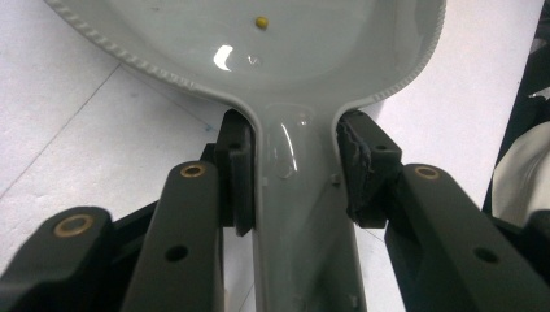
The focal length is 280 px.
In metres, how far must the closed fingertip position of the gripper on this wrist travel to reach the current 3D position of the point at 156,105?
0.055

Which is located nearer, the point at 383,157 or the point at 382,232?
the point at 383,157

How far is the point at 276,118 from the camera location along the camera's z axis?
97mm

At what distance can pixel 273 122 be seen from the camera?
9.6 cm

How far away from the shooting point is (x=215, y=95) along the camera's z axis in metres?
0.089

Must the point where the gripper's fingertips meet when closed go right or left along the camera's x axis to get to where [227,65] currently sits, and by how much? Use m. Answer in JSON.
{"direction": "left", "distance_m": 0.024}

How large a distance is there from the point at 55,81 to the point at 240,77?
6.8cm

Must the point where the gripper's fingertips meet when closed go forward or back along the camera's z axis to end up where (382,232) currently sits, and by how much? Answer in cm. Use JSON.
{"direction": "forward", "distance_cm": 3.2}

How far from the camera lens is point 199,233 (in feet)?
0.188

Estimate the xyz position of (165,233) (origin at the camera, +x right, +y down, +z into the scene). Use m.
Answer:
(-0.022, 0.016, 0.057)

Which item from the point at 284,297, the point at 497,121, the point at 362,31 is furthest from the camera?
the point at 497,121

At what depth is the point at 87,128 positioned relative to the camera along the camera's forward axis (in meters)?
0.103

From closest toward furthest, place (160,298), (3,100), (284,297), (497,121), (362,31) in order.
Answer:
(160,298)
(284,297)
(3,100)
(362,31)
(497,121)

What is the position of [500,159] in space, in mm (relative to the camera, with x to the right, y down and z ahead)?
(252, 3, 313)

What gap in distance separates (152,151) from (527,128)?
1.389 ft

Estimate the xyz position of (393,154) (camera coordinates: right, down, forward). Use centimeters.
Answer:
(3.2, -0.1, 7.7)

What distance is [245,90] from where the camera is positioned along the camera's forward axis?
0.109m

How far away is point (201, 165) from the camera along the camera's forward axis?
0.262ft

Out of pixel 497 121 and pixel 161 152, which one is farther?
pixel 497 121

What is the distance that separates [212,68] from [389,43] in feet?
0.263

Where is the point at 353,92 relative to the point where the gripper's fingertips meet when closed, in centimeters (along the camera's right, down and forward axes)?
(2.5, -2.0, 0.1)

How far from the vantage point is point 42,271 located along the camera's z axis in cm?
4.7

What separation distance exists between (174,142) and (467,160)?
0.535 ft

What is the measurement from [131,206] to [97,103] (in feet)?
0.134

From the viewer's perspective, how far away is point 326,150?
9.5 centimetres

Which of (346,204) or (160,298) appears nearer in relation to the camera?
(160,298)
